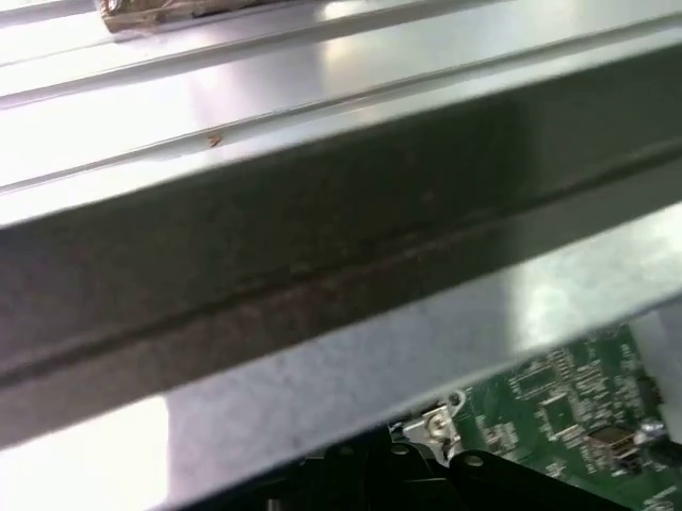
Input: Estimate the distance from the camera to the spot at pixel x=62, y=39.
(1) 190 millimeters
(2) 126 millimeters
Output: 1
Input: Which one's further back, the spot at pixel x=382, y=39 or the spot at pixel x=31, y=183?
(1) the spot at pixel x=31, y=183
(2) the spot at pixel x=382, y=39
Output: 2
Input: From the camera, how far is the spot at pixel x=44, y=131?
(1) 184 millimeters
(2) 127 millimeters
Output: 1
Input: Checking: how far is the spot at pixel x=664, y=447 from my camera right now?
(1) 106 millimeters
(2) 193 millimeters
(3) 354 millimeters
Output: 2
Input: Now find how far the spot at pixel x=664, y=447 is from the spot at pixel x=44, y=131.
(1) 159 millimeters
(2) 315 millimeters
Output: 2
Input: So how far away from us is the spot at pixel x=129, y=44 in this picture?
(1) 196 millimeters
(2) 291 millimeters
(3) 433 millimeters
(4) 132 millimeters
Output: 1
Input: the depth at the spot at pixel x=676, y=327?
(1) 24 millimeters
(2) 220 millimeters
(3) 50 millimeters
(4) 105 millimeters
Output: 2
